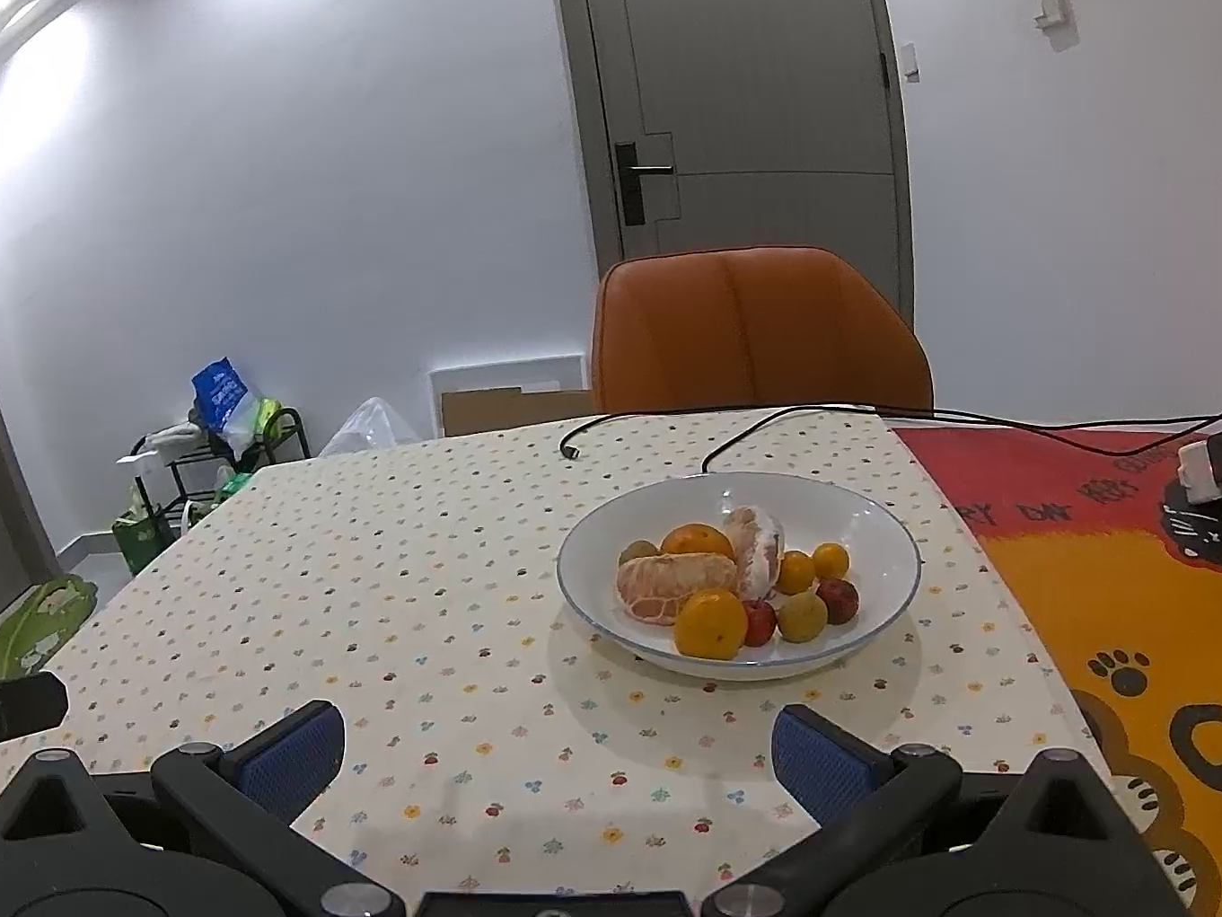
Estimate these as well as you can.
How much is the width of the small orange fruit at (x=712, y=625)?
roughly 4 centimetres
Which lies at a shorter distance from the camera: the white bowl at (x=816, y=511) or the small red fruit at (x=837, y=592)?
the small red fruit
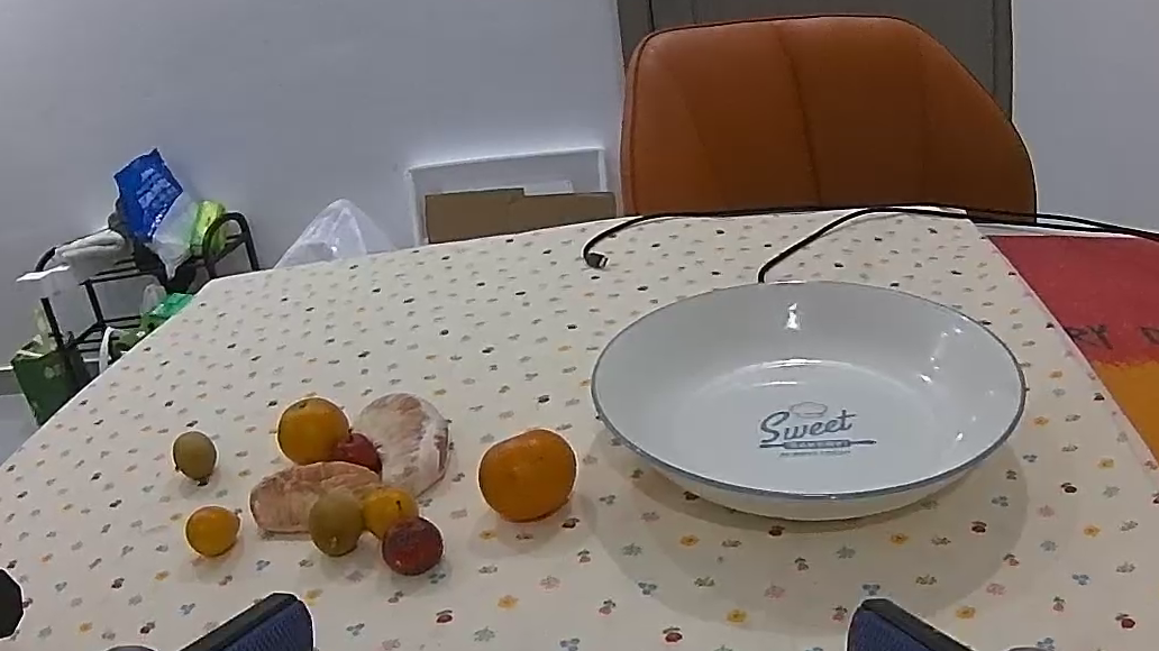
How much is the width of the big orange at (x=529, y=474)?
roughly 4 centimetres
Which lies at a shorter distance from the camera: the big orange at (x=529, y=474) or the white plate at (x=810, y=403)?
the big orange
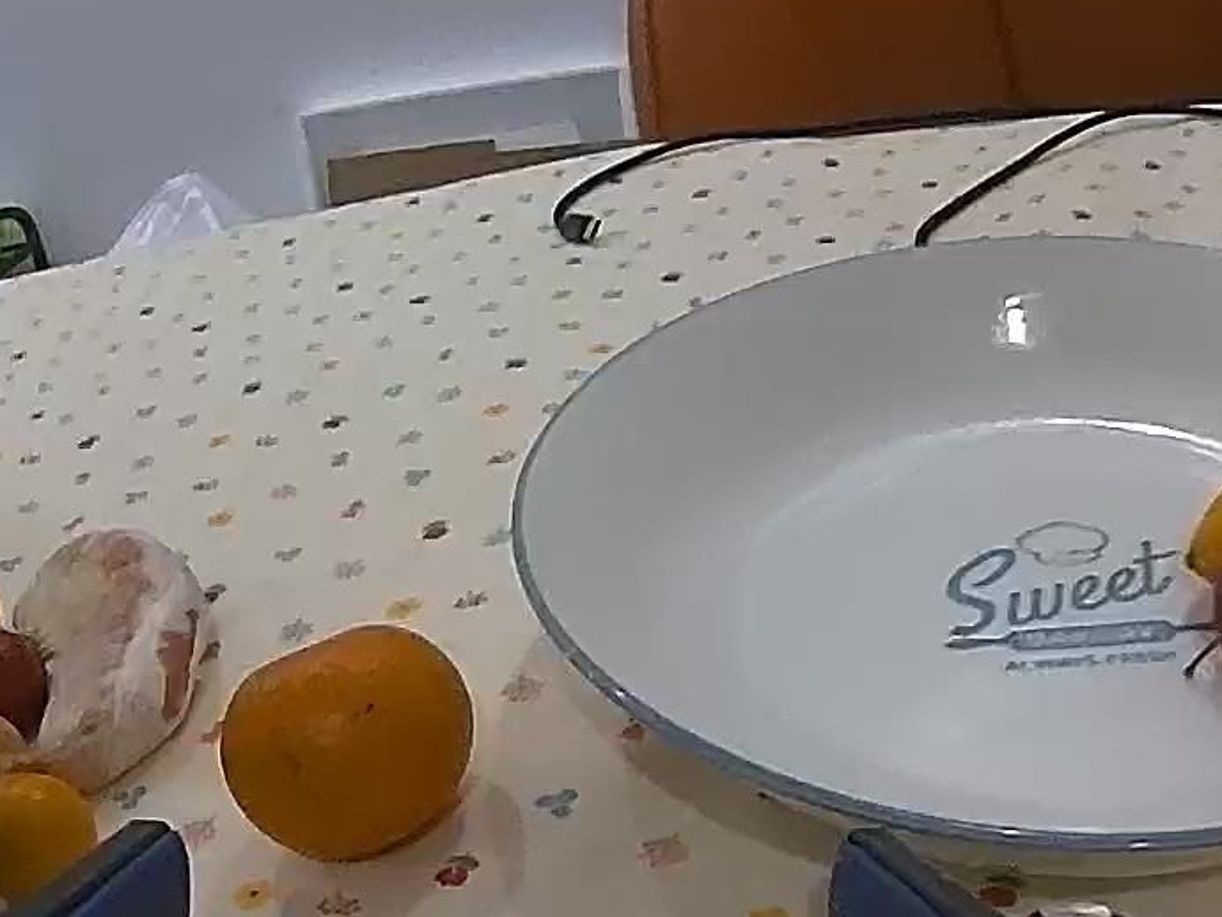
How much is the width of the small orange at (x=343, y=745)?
roughly 4 centimetres
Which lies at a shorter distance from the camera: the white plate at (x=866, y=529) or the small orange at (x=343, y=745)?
the small orange
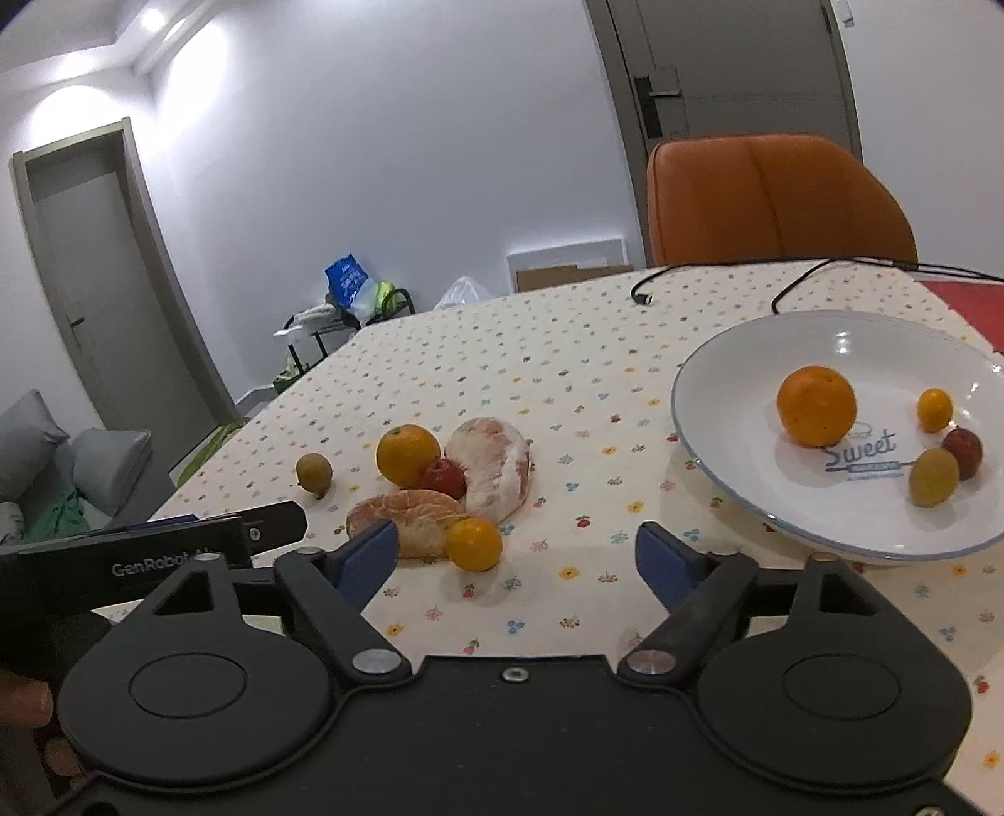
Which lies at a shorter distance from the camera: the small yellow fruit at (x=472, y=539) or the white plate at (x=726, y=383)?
the small yellow fruit
